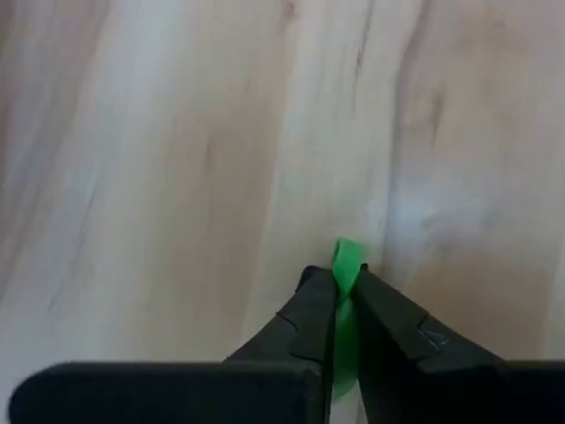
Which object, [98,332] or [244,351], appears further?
[98,332]

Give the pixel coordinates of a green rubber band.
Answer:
[345,273]

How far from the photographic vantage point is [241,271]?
107 mm

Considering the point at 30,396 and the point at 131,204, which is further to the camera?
the point at 131,204

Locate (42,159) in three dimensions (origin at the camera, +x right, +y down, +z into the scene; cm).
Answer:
(-6.6, -1.4, 10.9)

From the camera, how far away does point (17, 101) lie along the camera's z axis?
10.9 centimetres

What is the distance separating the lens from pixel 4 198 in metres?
0.109

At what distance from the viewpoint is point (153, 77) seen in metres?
0.108

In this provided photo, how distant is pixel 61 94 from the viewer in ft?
0.356

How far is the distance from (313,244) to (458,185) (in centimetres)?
4.4

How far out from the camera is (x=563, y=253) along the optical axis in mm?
104

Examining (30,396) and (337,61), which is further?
(337,61)

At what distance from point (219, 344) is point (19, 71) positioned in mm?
93

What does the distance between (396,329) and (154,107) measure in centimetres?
8.5

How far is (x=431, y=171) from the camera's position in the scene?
0.105 m

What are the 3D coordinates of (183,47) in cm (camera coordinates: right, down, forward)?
(-2.7, -4.5, 10.7)

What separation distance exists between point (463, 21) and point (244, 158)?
7.3cm

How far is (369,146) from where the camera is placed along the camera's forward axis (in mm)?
106
